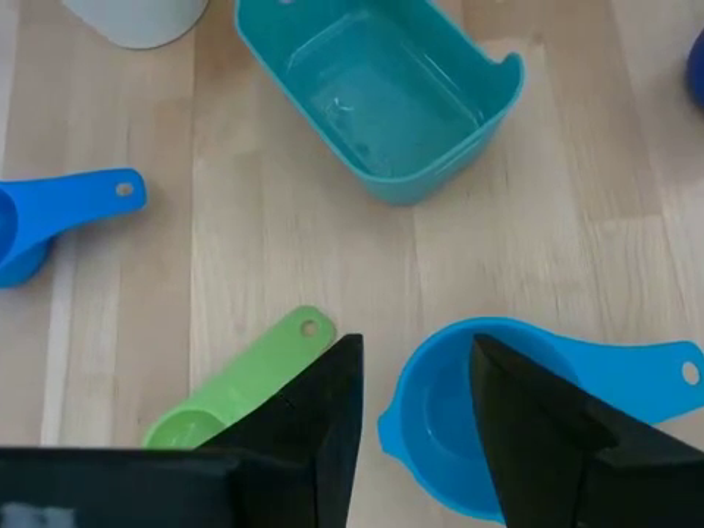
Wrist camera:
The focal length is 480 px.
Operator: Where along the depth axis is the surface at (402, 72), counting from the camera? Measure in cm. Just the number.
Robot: 31.6
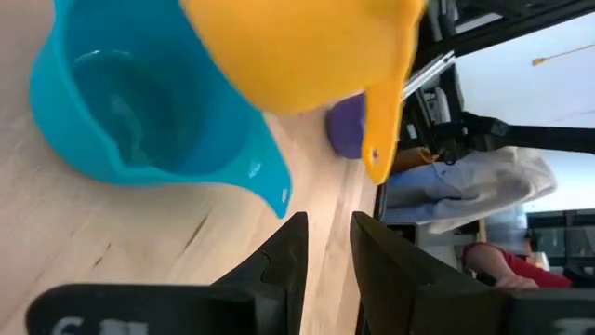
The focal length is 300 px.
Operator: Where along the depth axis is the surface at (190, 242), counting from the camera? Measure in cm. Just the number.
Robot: 18.3
